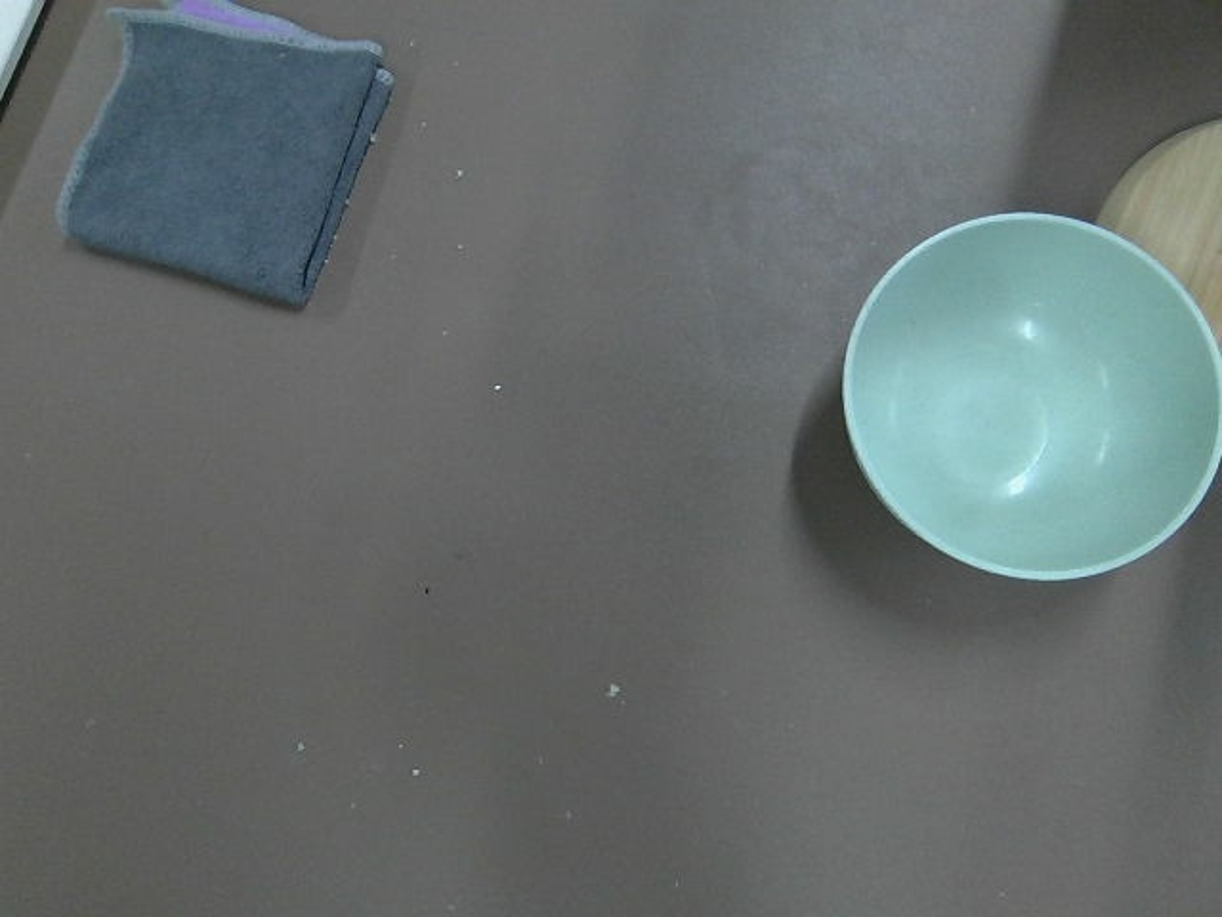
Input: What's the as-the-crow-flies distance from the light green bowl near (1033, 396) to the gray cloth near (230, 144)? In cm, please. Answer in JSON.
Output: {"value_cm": 36.9}
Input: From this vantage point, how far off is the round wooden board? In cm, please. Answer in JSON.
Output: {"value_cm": 36.9}
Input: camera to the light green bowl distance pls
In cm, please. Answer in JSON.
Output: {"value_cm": 35.9}
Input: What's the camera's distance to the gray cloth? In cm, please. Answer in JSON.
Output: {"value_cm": 40.4}
